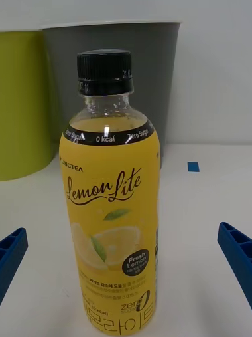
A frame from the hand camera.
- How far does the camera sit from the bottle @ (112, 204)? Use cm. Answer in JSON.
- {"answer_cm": 14.5}
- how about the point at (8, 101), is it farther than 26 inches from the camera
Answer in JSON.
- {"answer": false}
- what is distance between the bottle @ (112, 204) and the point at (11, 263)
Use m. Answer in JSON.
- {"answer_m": 0.057}
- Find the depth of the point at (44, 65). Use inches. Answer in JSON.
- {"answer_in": 15.9}
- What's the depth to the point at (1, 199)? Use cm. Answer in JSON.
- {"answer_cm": 38.2}
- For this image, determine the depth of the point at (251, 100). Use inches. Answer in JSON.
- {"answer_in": 19.6}
